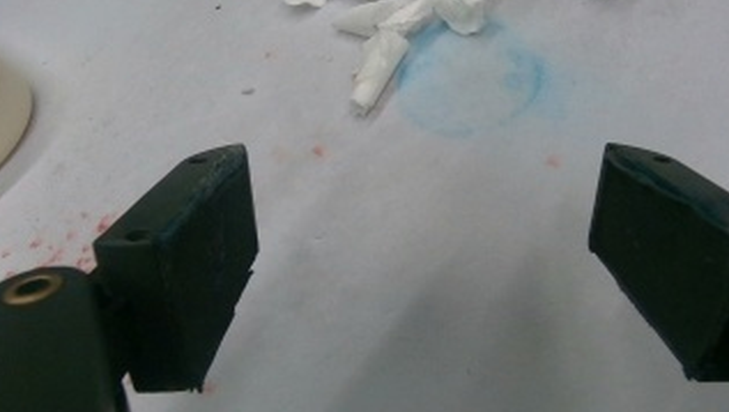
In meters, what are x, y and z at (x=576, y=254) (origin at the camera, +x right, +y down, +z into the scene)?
(0.052, 0.012, 0.119)

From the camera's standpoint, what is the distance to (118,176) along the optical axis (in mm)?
182

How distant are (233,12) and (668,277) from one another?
0.190 m

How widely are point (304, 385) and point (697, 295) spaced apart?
0.089 m

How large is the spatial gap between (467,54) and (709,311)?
113mm

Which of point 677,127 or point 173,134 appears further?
point 173,134

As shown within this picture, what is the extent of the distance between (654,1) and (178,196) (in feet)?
0.488

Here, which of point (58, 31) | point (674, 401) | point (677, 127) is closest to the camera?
point (674, 401)

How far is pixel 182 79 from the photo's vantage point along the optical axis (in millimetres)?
197

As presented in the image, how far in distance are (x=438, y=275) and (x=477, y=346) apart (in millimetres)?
21

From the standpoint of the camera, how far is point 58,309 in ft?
0.232

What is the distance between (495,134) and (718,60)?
6.4 centimetres

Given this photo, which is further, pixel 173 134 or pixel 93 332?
pixel 173 134

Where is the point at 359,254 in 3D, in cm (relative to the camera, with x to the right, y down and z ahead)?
(-0.1, 1.3, 13.7)

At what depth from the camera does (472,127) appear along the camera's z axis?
0.479 feet

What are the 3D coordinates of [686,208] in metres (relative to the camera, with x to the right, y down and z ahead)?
(0.049, 0.000, 0.072)

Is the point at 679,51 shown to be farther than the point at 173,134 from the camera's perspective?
No

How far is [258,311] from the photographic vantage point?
139 millimetres

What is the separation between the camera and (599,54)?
0.475 ft

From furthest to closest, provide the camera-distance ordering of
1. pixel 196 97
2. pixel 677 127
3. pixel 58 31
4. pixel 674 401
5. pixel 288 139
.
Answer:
1. pixel 58 31
2. pixel 196 97
3. pixel 288 139
4. pixel 677 127
5. pixel 674 401

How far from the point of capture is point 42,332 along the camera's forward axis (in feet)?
0.219

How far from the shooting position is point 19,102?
0.207 meters

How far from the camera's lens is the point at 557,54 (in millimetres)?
149
